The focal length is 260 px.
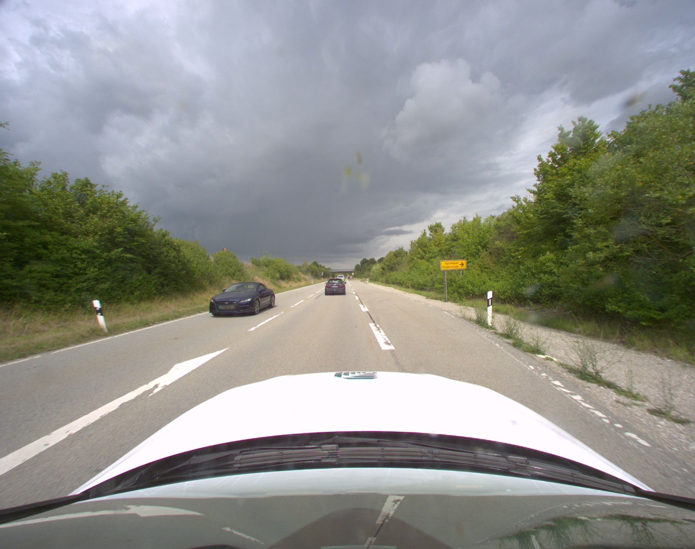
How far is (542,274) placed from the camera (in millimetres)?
11082

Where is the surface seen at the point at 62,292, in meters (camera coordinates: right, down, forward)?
(-11.73, 0.79, 10.52)

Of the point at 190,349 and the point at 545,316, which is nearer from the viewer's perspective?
the point at 190,349

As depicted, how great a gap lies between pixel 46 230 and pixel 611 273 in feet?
66.4

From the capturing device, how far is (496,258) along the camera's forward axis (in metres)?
17.6

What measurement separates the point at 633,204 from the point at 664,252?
1614 mm

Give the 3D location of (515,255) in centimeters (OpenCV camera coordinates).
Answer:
(973, -100, 1549)

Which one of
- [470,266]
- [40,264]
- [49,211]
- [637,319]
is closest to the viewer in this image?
[637,319]

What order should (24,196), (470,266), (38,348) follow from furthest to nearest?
(470,266)
(24,196)
(38,348)

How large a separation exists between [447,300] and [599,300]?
945 centimetres

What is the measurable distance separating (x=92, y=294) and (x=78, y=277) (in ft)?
2.80

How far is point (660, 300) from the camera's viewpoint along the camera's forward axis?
6.13 meters

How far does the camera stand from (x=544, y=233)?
1147 cm

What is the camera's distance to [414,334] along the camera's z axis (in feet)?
21.7

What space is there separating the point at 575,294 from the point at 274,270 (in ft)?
146

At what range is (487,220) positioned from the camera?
2065 centimetres

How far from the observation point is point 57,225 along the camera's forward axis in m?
10.8

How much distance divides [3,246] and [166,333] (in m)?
6.84

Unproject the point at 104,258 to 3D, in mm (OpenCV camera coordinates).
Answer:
(-11283, -666, 11864)

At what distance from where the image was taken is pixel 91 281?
11564mm

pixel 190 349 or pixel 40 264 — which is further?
pixel 40 264

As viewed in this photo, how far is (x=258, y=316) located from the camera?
35.4 feet

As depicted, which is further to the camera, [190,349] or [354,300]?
[354,300]
